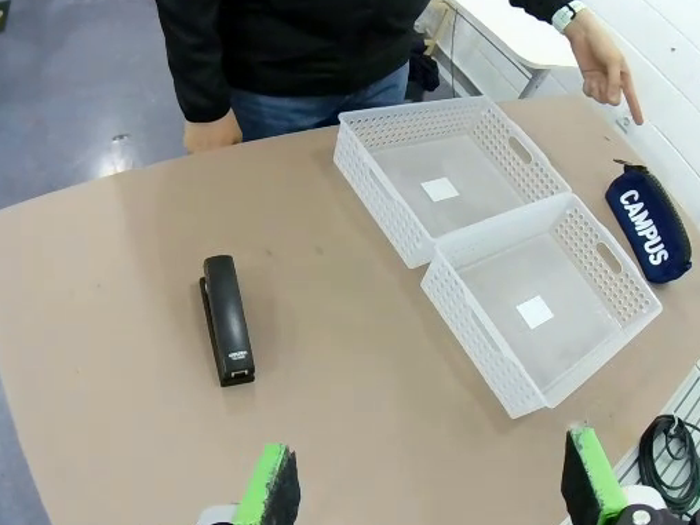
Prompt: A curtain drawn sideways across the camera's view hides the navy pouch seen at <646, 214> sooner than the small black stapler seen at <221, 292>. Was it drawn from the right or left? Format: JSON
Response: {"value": "right"}

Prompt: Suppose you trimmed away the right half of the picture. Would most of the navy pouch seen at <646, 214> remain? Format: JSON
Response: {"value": "no"}

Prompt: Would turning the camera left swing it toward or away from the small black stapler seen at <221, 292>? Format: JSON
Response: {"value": "toward"}

